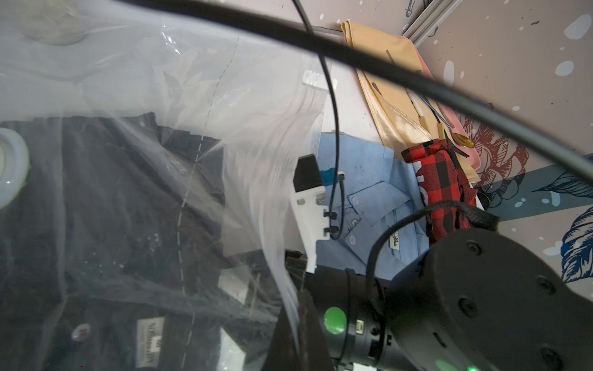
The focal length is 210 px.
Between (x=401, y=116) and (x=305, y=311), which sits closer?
(x=305, y=311)

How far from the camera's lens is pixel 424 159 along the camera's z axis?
13.03 inches

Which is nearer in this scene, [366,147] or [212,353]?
[212,353]

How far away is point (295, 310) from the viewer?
0.080 m

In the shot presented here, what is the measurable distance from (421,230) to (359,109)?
0.785 ft

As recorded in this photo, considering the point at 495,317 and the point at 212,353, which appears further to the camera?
the point at 212,353

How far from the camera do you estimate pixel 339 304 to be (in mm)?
131

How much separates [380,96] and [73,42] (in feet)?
1.528

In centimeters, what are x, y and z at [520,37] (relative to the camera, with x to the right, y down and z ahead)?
(47.1, -28.1, 43.3)

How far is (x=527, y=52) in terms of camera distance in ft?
1.403

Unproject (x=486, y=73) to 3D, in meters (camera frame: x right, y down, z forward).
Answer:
(0.450, -0.237, 0.487)

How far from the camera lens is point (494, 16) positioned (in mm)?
460

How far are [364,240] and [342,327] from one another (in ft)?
0.626

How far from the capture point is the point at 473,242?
10.0 centimetres

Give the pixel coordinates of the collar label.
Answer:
[151, 340]

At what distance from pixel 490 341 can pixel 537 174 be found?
587 millimetres

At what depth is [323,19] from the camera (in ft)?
1.598

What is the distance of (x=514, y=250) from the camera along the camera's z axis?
0.097m
